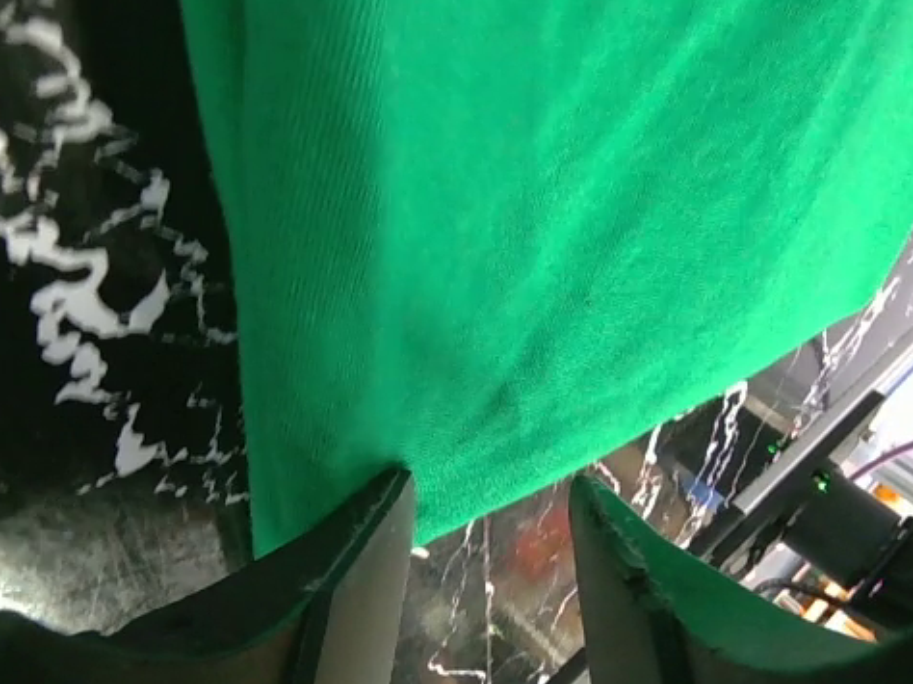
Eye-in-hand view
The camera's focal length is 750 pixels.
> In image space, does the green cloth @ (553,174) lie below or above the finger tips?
above
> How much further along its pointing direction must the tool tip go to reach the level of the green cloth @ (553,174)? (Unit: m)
0.03 m
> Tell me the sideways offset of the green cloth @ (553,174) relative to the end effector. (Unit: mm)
12 mm to the right
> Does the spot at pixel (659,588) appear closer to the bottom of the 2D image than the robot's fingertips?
yes
